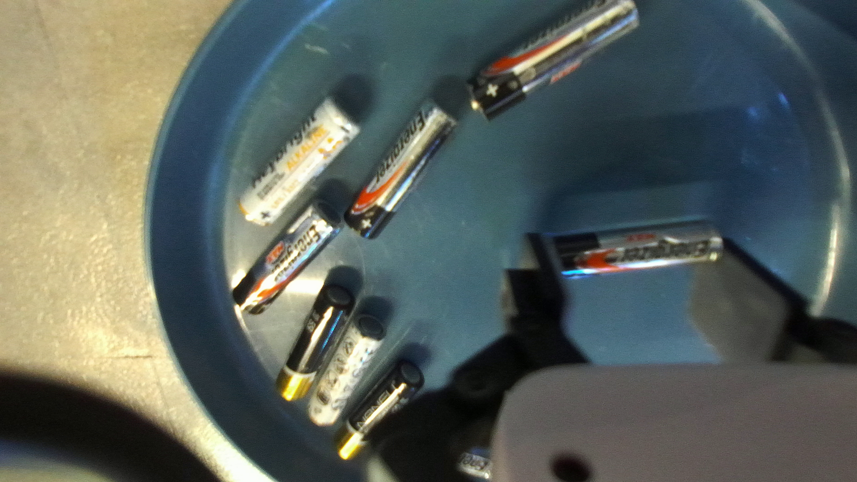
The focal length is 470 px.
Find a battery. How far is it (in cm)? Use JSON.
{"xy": [641, 248], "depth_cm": 15.1}
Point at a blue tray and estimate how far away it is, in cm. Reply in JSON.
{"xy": [183, 205], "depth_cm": 15.7}
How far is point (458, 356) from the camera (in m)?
0.193
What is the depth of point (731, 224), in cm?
16.6
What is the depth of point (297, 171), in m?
0.150
